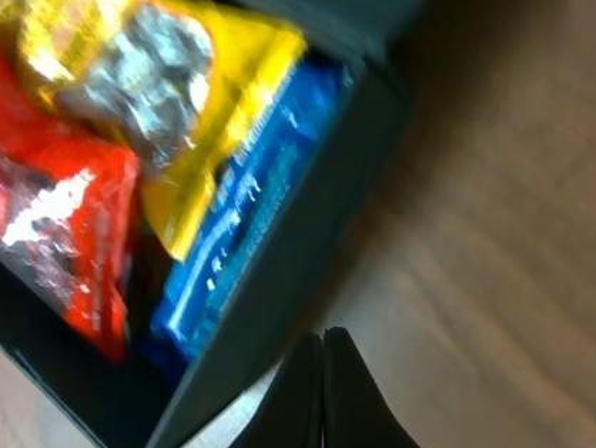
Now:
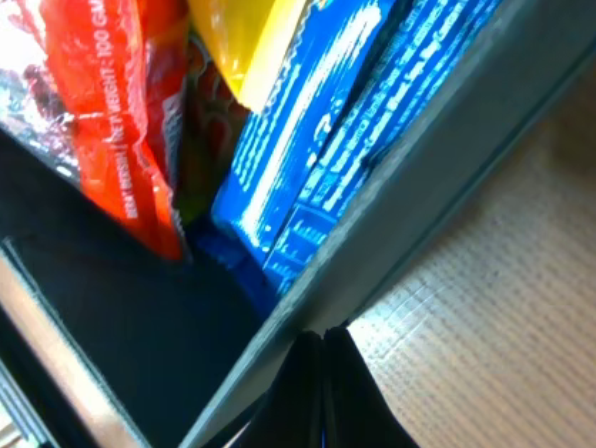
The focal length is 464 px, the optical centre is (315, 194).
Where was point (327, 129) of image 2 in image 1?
[218, 267]
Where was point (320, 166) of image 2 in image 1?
[215, 288]
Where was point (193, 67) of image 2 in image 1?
[140, 233]
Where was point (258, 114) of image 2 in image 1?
[178, 263]
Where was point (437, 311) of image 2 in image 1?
hidden
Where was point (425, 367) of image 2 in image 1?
hidden
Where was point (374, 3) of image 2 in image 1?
[238, 221]
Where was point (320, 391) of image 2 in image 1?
on the gripper
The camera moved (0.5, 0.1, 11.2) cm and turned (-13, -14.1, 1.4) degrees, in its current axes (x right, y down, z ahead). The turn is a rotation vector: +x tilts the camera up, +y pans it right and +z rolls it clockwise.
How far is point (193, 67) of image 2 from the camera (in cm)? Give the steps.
In image 1: (140, 233)
Lens distortion: small
Corrected for the turn = (140, 233) rotated by (13, 14.1, -1.4) degrees = (261, 130)
Shift in x = 261 - 193 = 68 px
Pixels from centre = 261 - 315 = -54 px
Depth = (focal length × move right - pixels from centre × move ahead) / shift = (464 × 0.5 - (-54) × 11.2) / 68 = (232 - (-604.8)) / 68 = 836.8 / 68 = 12.3 cm
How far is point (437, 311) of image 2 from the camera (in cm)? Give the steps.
In image 1: hidden, so can't triangulate
Depth by eye ≈ 14.7 cm
